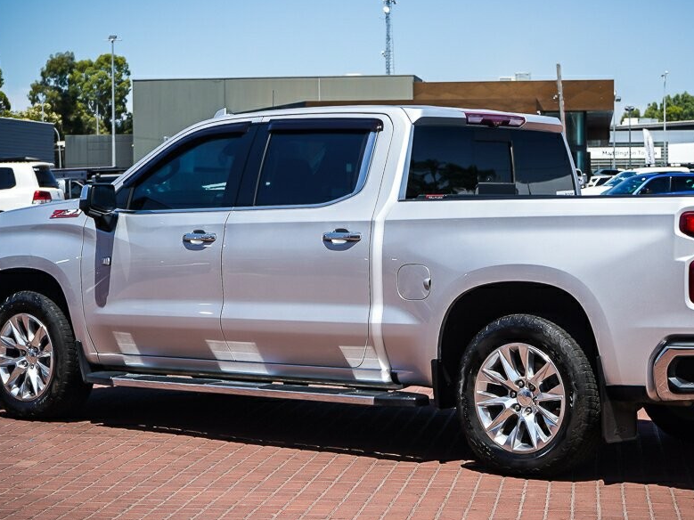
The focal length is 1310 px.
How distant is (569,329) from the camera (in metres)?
7.02

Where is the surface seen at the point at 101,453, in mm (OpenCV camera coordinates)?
(-1510, 1192, 8152)

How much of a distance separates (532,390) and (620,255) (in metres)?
0.90

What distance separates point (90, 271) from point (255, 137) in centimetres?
152

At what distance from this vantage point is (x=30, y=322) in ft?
30.3

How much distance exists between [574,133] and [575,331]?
53.7 m

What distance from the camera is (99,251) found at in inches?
350

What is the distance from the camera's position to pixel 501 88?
5713 centimetres

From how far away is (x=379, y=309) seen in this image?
7.56 meters

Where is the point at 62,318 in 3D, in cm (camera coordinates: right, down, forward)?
(-194, 40, 908)

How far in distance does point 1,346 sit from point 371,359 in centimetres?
310

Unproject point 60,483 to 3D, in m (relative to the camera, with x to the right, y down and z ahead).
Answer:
(-1.56, 1.22, 7.25)

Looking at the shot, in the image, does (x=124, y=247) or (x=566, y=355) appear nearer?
(x=566, y=355)

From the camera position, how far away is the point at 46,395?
29.9ft

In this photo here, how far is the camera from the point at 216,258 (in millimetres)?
8279

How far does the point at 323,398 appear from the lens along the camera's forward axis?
7.63 meters

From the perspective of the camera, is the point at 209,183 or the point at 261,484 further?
the point at 209,183

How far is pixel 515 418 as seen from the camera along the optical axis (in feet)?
23.5

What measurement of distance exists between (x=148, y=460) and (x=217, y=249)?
1370mm

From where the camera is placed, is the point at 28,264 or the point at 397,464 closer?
the point at 397,464

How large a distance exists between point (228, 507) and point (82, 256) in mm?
2948
